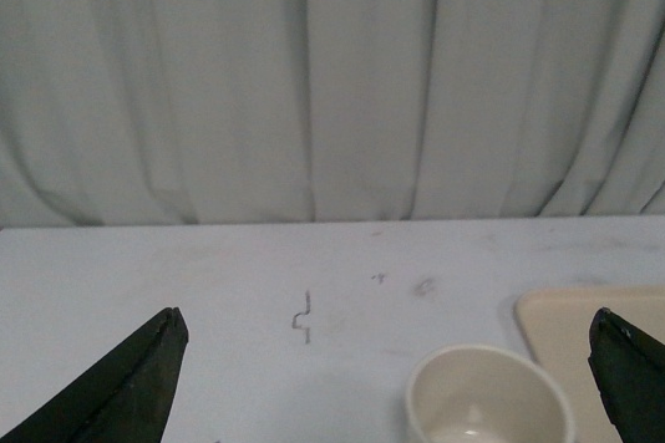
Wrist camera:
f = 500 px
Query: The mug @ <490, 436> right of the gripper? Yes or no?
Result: Yes.
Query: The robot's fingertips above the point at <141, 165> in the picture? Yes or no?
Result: No.
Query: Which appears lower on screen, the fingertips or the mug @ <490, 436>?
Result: The mug @ <490, 436>.
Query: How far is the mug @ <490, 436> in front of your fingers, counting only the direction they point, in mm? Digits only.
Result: 153
